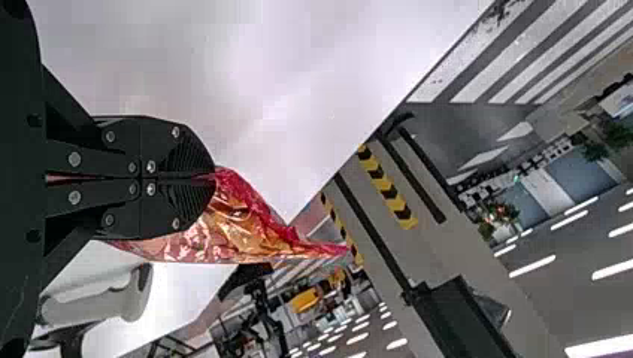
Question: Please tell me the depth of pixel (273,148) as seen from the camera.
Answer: Maybe 0.47 meters.

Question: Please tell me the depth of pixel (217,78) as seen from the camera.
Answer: Maybe 0.31 meters.

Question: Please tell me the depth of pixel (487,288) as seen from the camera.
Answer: Maybe 2.45 meters.

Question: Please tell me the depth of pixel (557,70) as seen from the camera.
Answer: Maybe 3.91 meters.

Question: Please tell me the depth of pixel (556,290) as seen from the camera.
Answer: Maybe 5.40 meters.

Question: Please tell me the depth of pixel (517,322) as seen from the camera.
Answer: Maybe 2.39 meters.

